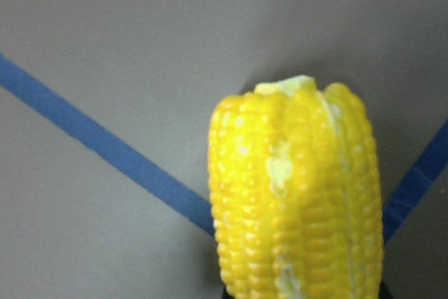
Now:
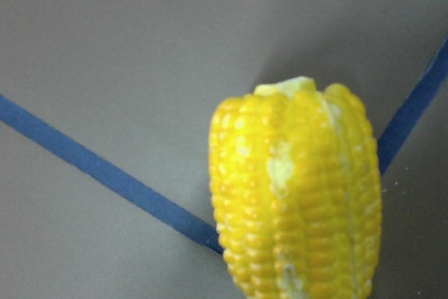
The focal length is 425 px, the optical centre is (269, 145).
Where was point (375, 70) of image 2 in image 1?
[440, 45]
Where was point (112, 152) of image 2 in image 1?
[123, 127]
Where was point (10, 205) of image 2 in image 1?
[4, 182]
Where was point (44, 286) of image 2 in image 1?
[38, 276]
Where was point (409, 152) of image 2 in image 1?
out of view
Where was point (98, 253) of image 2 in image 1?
[101, 243]
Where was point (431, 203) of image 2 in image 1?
out of view
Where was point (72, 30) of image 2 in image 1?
out of view
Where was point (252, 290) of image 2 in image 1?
moved
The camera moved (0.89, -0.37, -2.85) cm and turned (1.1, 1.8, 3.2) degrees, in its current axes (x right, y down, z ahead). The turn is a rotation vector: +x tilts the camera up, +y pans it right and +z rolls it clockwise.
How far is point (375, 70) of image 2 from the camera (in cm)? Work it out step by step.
In image 1: (440, 45)
Lens distortion: small
With the camera's turn undone = (440, 45) rotated by (-1.1, -1.8, -3.2) degrees = (418, 46)
Parallax in x = 418 - 375 = 43 px
Pixels from centre = 418 - 269 = 149 px
Depth = (focal length × move right - pixels from centre × move ahead) / parallax = (425 × 0.89 - 149 × (-2.85)) / 43 = (378.25 - (-424.65)) / 43 = 802.9 / 43 = 18.7 cm
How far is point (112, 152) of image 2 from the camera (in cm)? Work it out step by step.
In image 1: (123, 127)
Lens distortion: small
With the camera's turn undone = (123, 127) rotated by (-1.1, -1.8, -3.2) degrees = (107, 144)
Parallax in y = 144 - 152 = -8 px, too small to triangulate
Depth by eye ≈ 18.6 cm
